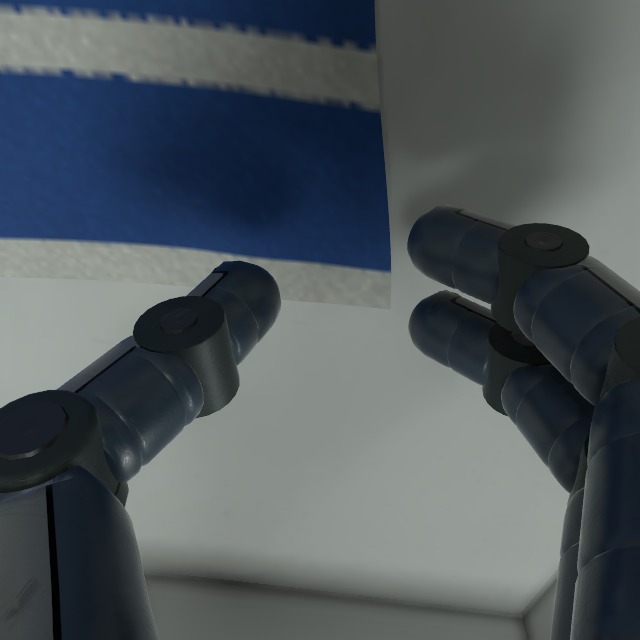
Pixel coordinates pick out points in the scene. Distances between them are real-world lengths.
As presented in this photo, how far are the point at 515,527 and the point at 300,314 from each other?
0.120m

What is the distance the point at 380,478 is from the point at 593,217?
0.343 ft

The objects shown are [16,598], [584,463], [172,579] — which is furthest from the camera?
[172,579]

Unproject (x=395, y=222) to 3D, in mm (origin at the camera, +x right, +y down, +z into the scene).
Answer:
(18, -23, 140)

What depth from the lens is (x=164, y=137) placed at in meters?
0.126

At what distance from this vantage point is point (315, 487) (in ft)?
0.653

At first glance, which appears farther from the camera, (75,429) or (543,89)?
(543,89)

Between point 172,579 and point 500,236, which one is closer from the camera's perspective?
point 500,236

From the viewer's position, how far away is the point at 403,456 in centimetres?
19.0

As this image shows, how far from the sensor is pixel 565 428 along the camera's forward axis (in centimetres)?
9.1

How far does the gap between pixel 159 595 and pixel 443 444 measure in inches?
4.89

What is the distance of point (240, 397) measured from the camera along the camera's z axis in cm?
17.4

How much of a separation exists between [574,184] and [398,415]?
8.1cm

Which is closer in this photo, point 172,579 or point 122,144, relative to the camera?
point 122,144

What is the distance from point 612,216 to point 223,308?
0.310ft

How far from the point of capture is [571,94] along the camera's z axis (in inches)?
4.82

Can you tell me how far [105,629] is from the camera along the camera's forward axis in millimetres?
60

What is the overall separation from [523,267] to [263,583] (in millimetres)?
191

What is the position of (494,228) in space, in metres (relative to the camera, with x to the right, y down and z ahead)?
(0.029, -0.015, 0.099)

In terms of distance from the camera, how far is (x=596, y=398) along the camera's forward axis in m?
0.079

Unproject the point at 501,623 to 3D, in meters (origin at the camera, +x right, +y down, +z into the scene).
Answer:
(0.075, 0.125, 0.245)

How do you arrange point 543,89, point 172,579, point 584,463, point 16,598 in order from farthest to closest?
point 172,579
point 543,89
point 584,463
point 16,598

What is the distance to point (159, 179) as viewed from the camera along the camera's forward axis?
132 millimetres
